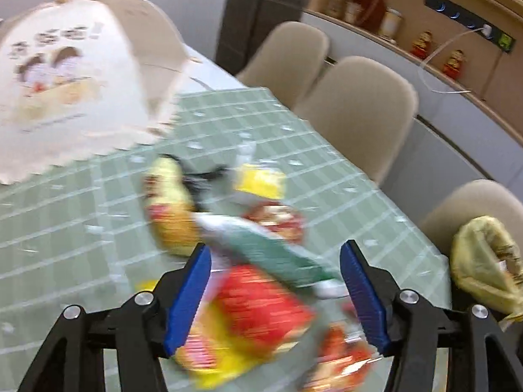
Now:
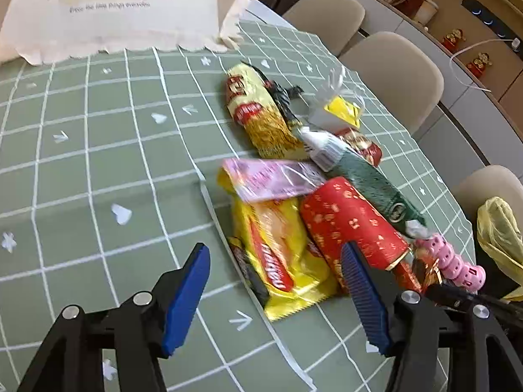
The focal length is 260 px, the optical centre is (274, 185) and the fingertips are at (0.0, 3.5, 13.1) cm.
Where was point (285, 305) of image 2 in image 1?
[209, 377]
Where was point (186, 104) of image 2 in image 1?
[118, 210]
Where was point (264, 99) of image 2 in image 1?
[175, 195]
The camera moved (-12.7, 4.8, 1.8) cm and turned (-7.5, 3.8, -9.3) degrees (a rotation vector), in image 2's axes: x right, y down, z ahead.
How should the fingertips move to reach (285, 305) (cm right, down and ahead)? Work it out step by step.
Match in image 1: (209, 377)
Lens distortion: too large to triangulate
Depth by eye ≈ 17.3 cm
Right of the camera ≈ 0.8 cm
Down from the camera ≈ 8.7 cm
From the fingertips = (right, down, depth) - fingertips = (0.8, 8.7, 17.3) - (0.0, 3.5, 13.1) = (0.8, 5.2, 4.2) cm
Would closing now pinch that exact spot? no
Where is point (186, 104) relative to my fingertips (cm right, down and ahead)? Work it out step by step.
Match in image 1: (118, 210)
Lens distortion: too large to triangulate
Depth by eye ≈ 25.6 cm
Right of the camera ≈ -9.3 cm
Down from the camera ≈ -8.6 cm
From the fingertips = (right, down, depth) - fingertips = (-9.3, -8.6, 25.6) - (0.0, 3.5, 13.1) = (-9.3, -12.1, 12.5) cm
Would closing now pinch that exact spot? no
